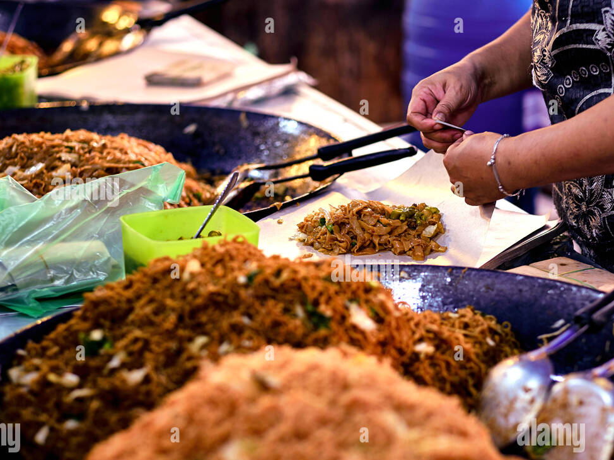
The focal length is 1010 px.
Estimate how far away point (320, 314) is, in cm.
92.3
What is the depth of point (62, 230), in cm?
117.5
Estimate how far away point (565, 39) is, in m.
1.218
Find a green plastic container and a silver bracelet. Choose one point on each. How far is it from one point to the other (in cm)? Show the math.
Green plastic container: at (176, 226), depth ≈ 114.2 cm
Silver bracelet: at (496, 173), depth ≈ 120.9 cm
Difference in the image plane ≈ 37.7 cm
Depth difference = 120.9 - 114.2 = 6.7 cm
Straight-line distance = √(difference in the image plane² + depth difference²) = √(37.7² + 6.7²) = 38.3 cm
